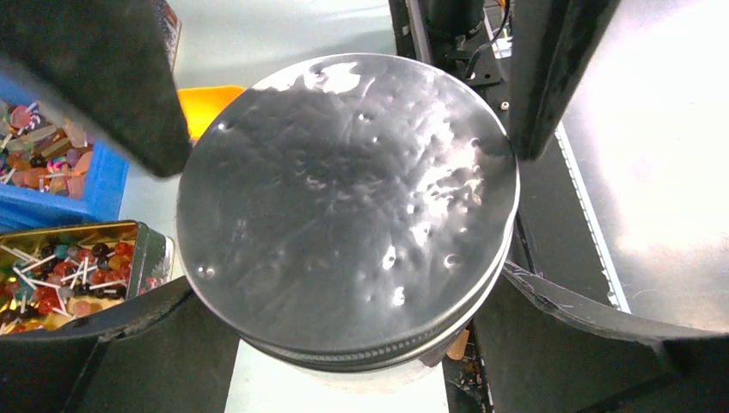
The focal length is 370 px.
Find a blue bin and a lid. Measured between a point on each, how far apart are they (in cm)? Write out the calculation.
Blue bin: at (31, 208), depth ~ 32.7 cm
Lid: at (350, 178), depth ~ 8.7 cm
Offset in the image plane ~ 29.7 cm
Depth offset = 32.7 - 8.7 = 24.0 cm
Total distance = sqrt(offset in the image plane**2 + depth offset**2) = sqrt(29.7**2 + 24.0**2) = 38.2 cm
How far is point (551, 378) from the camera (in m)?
0.080
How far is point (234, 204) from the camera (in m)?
0.086
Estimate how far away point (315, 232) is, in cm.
8.1
